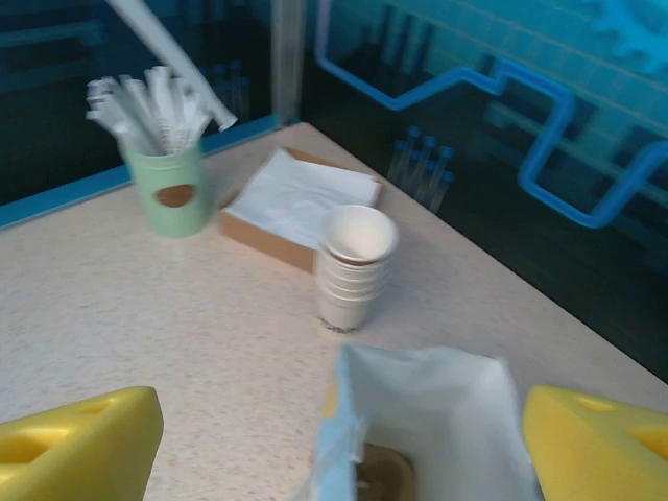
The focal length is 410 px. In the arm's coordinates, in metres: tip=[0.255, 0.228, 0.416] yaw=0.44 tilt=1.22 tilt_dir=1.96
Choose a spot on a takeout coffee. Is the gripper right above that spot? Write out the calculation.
Takeout coffee: at (381, 474)
Where the gripper would land: below the picture
Offset right in the picture ≈ 0.096 m
Offset up in the picture ≈ 0.089 m
Picture right, in the arm's axes = (cos(yaw), sin(yaw)) = (cos(0.44), sin(0.44)) = (0.905, 0.426)
Picture up, in the arm's axes = (-sin(yaw), cos(yaw)) = (-0.426, 0.905)
Move = offset right * picture right + offset up * picture up = 0.096 * (0.905, 0.426) + 0.089 * (-0.426, 0.905) = (0.049, 0.121) m
Goal = tip + move = (0.255, 0.228) + (0.049, 0.121) = (0.304, 0.349) m
Distance to move = sqrt(0.049^2 + 0.121^2) = 0.131 m
Lined up (within 0.02 m)? 0.131 >= 0.02, so no
